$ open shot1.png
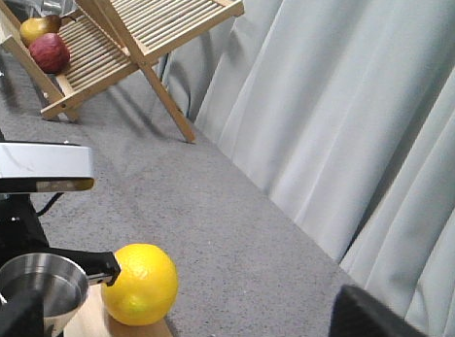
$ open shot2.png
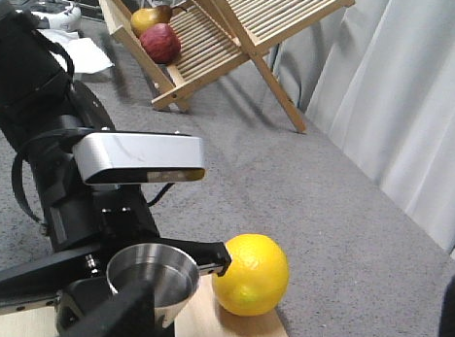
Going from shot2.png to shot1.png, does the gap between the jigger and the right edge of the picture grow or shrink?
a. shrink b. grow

b.

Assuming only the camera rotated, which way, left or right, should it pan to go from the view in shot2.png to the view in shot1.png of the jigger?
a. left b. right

b.

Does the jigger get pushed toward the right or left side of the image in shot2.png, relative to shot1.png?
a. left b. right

b.

